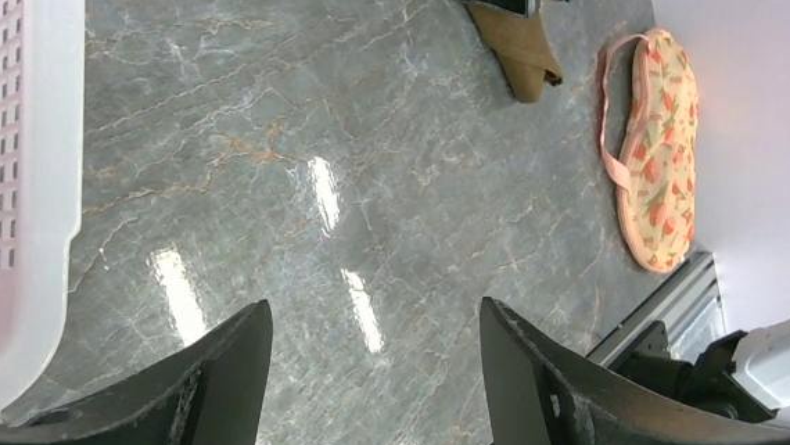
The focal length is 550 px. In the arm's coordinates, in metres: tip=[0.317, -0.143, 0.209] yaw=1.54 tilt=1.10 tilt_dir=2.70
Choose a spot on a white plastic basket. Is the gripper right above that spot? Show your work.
White plastic basket: at (10, 147)
Going straight down, the gripper lands at: (161, 298)
Offset right in the picture ~ -0.080 m
Offset up in the picture ~ 0.055 m
Picture right, in the arm's axes = (cos(yaw), sin(yaw)) = (cos(1.54), sin(1.54)) = (0.031, 1.000)
Picture up, in the arm's axes = (-sin(yaw), cos(yaw)) = (-1.000, 0.031)
Move = offset right * picture right + offset up * picture up = -0.080 * (0.031, 1.000) + 0.055 * (-1.000, 0.031) = (-0.057, -0.078) m
Goal = tip + move = (0.317, -0.143) + (-0.057, -0.078) = (0.260, -0.221) m
Length of the move = sqrt((-0.057)**2 + (-0.078)**2) = 0.097 m
Lined up (within 0.02 m)? 0.097 >= 0.02, so no
